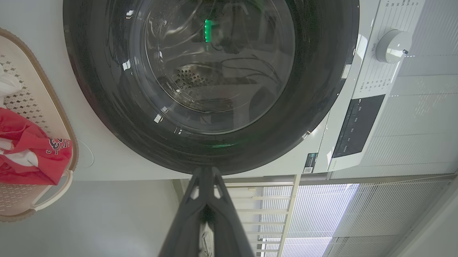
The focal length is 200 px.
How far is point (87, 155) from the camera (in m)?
0.583
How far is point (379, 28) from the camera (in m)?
0.377
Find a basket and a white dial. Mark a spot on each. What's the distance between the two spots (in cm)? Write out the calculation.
Basket: at (35, 103), depth ≈ 44.3 cm
White dial: at (394, 46), depth ≈ 38.3 cm
Gap in the image plane ≈ 79.5 cm
Depth gap = 44.3 − 38.3 = 6.0 cm
Straight-line distance = √(gap in the image plane² + depth gap²) = √(79.5² + 6.0²) = 79.7 cm
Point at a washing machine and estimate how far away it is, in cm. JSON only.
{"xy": [239, 85], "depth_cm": 45.3}
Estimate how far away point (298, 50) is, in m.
0.380
